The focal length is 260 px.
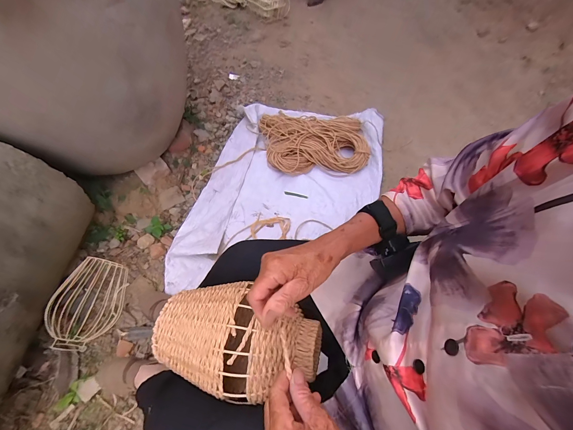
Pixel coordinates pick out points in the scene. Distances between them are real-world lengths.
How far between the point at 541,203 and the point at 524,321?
0.09 m

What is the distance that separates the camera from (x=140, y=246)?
3.256 feet

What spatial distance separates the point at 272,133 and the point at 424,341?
1.14 m

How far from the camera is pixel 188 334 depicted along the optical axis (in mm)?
383

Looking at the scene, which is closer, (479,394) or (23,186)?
(479,394)

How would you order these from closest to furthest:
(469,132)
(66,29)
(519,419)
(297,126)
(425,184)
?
1. (519,419)
2. (425,184)
3. (66,29)
4. (297,126)
5. (469,132)

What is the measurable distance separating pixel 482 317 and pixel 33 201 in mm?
967

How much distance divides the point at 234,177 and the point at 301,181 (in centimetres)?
29.7

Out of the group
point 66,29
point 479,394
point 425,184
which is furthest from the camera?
point 66,29

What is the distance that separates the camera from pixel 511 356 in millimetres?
172

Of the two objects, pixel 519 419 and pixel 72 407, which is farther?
pixel 72 407

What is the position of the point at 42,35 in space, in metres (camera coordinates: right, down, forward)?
(-0.535, -0.394, 0.575)

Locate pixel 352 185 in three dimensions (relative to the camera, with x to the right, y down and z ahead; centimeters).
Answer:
(28.3, -12.7, 112.4)

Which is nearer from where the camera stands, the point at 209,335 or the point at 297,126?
the point at 209,335

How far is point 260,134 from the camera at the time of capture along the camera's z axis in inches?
49.94

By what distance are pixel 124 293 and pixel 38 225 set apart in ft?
1.05

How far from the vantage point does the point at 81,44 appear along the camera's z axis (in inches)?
24.83

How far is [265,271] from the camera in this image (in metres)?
0.30

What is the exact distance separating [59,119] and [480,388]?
3.399ft

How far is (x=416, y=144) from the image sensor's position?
4.247ft

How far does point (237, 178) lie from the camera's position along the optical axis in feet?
3.84

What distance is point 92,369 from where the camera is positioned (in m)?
0.78

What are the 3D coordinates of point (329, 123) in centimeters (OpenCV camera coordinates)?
(20.3, -43.7, 125.8)
